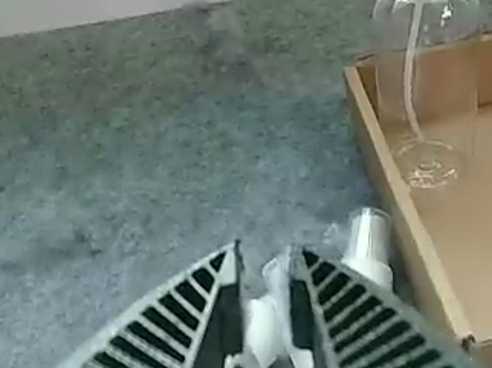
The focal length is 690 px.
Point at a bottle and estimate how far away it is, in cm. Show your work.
Location: (427, 9)
Edge pixels: (375, 9), (479, 9)
Apparent size = 479 − 375 = 104 px
Real size ≈ 3.8 cm
Distance from the camera = focal length × real size ÷ apparent size = 690 × 3.8 ÷ 104 = 25.2 cm
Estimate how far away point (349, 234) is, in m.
0.275
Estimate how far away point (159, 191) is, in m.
0.330
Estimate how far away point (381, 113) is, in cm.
30.1
